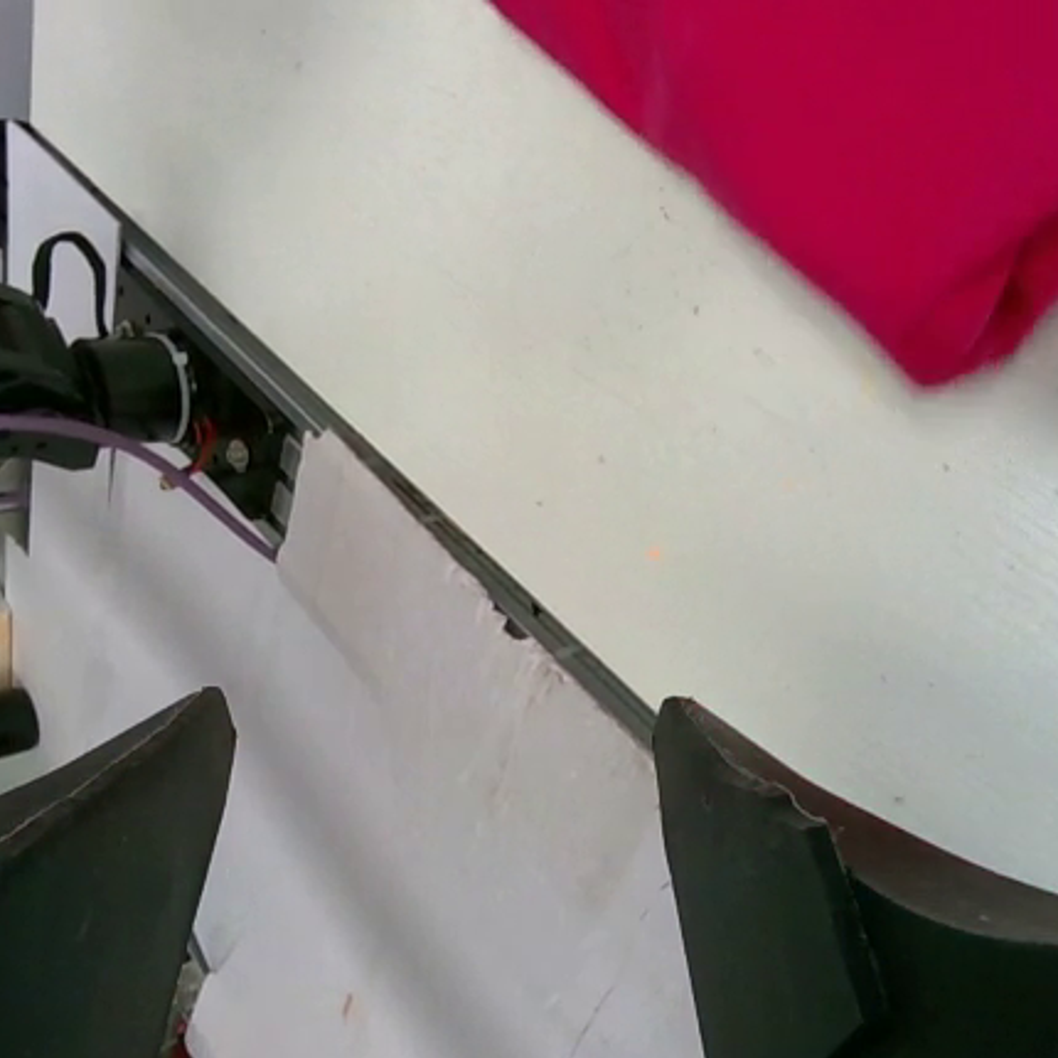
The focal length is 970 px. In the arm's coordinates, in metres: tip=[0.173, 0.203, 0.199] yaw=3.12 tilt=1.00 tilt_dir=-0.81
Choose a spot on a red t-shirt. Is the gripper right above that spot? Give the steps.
Red t-shirt: at (923, 148)
Where the gripper would land: (948, 560)
Offset right in the picture ≈ -0.003 m
Offset up in the picture ≈ 0.104 m
Picture right, in the arm's axes = (cos(yaw), sin(yaw)) = (cos(3.12), sin(3.12)) = (-1.000, 0.022)
Picture up, in the arm's axes = (-sin(yaw), cos(yaw)) = (-0.022, -1.000)
Move = offset right × picture right + offset up × picture up = -0.003 × (-1.000, 0.022) + 0.104 × (-0.022, -1.000) = (0.001, -0.104) m
Target = tip + move = (0.173, 0.203) + (0.001, -0.104) = (0.174, 0.099) m
Length of the move = √(0.001² + (-0.104)²) = 0.104 m
Lined up (within 0.02 m)? 0.104 ≥ 0.02, so no
